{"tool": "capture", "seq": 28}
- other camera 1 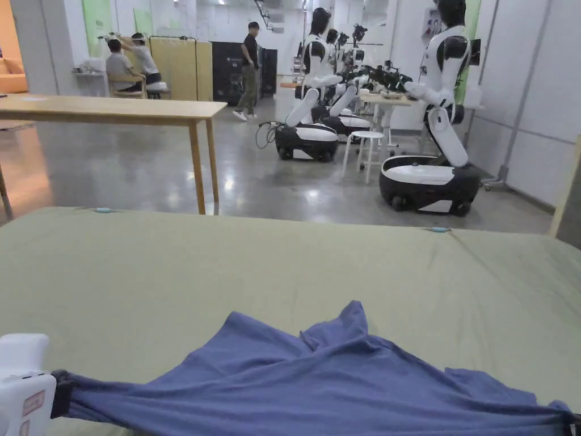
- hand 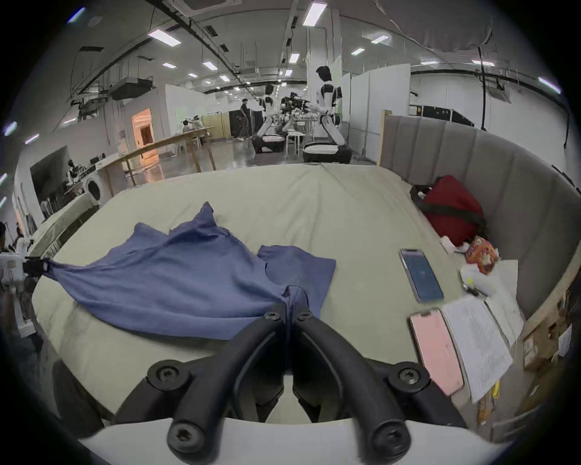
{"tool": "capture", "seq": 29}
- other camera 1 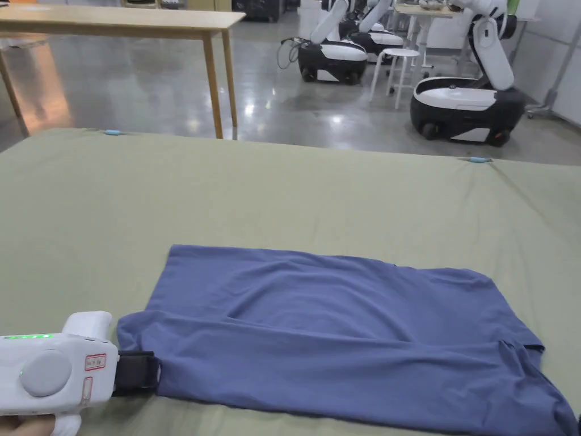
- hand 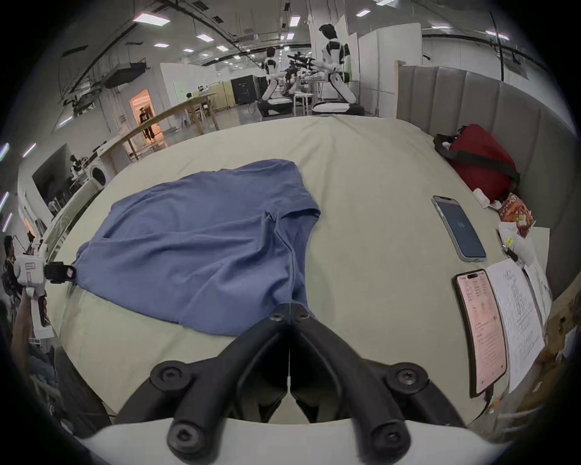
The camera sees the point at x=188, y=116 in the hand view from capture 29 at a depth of 478.8 centimeters.
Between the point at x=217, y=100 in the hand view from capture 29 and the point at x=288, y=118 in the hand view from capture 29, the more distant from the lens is the point at x=217, y=100 in the hand view from capture 29.
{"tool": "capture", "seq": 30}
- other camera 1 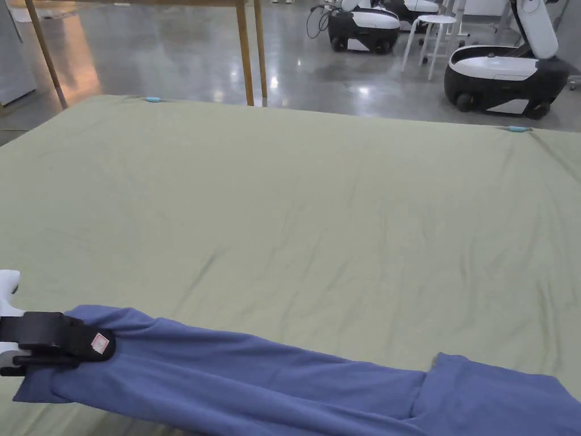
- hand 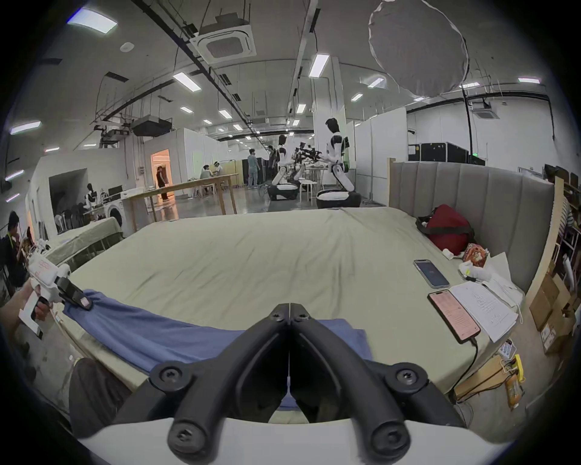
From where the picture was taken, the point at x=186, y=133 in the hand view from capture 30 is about 548.9 centimeters away.
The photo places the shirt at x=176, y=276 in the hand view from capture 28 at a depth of 28.1 centimeters.
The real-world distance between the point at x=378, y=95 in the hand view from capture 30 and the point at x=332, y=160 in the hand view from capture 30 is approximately 755.1 centimeters.
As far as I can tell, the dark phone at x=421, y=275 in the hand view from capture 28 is 28.6 centimeters from the camera.
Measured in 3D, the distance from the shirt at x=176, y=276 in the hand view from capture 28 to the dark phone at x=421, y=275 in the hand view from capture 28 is 49.7 centimeters.
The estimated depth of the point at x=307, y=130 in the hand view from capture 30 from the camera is 715.0 centimeters.
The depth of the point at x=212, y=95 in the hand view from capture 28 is 537.0 centimeters.
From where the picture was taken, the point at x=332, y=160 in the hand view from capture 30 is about 231.5 centimeters away.
